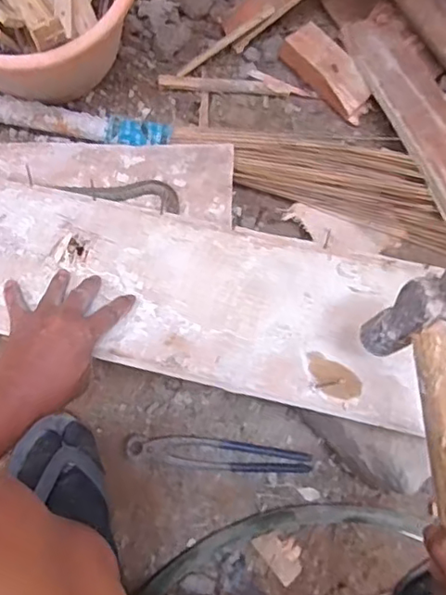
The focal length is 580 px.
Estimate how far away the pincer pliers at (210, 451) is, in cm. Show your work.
Opposite edges: (125, 442), (313, 468)
Actual size parallel to the image plane ≈ 23.5 cm
Size in pixels = √((313 - 125)² + (468 - 442)²) = 190 px
Distance = focal length × actual size / size in pixels = 580 × 23.5 / 190 = 71.7 cm
